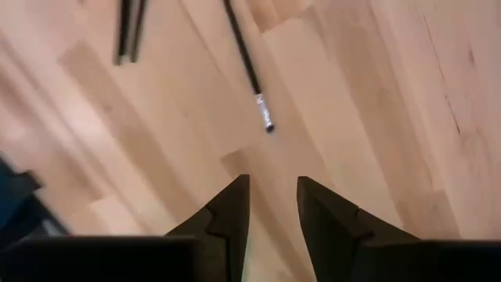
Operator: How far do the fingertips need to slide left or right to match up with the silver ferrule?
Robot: Left by 0.2 cm.
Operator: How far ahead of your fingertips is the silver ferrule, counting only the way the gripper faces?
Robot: About 12.5 cm.
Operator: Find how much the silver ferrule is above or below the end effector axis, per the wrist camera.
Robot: Up by 1.3 cm.
